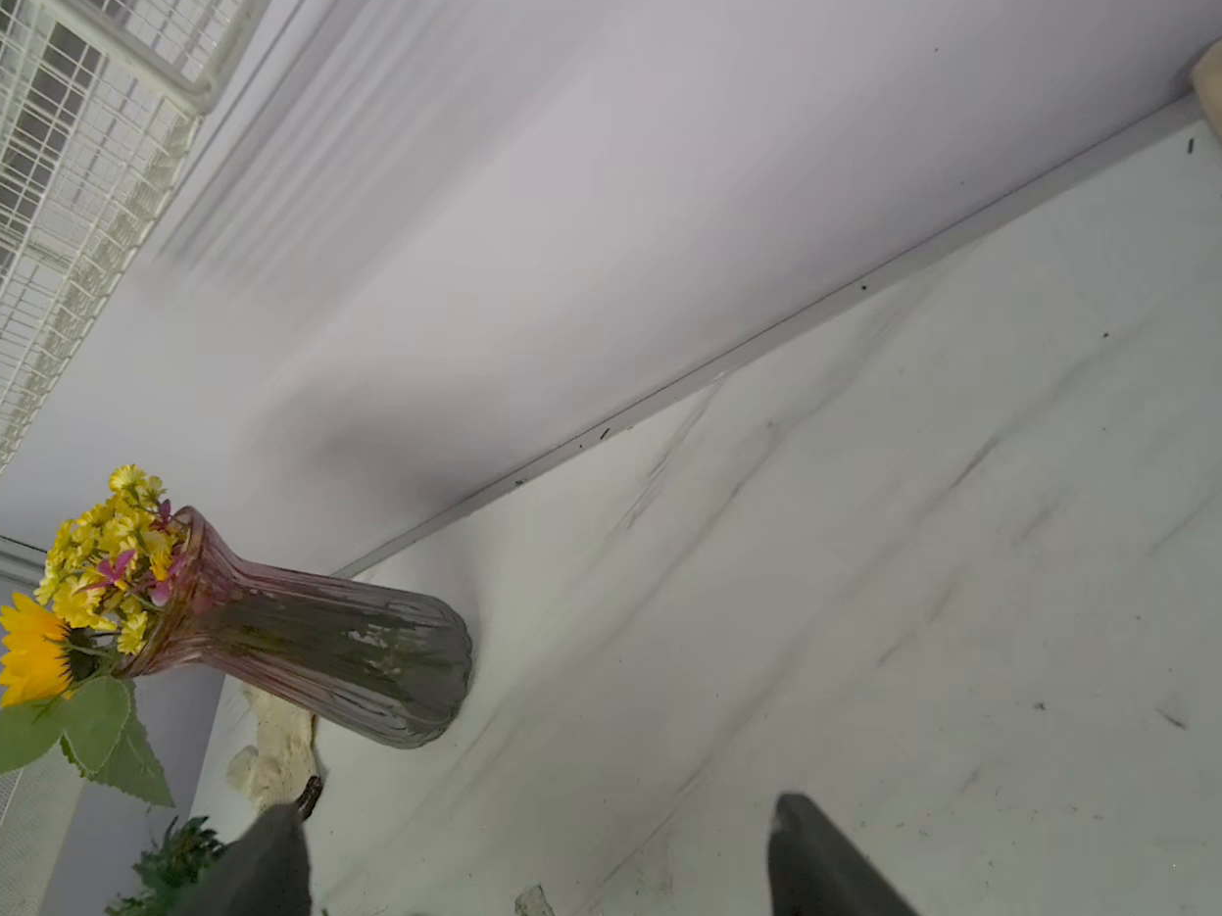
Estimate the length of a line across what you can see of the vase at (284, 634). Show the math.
Real size ~ 20.6 cm
Edges: (170, 596), (465, 696)
Size in the image = sqrt((465 - 170)**2 + (696 - 596)**2) = 311 px
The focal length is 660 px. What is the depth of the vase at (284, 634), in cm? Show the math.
Depth = focal length * real size / size in the image = 660 * 20.6 / 311 = 43.7 cm
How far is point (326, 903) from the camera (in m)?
0.50
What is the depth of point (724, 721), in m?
0.34
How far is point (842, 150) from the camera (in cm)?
34.6
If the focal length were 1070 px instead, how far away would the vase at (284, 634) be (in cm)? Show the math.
Depth = focal length * real size / size in the image = 1070 * 20.6 / 311 = 70.9 cm
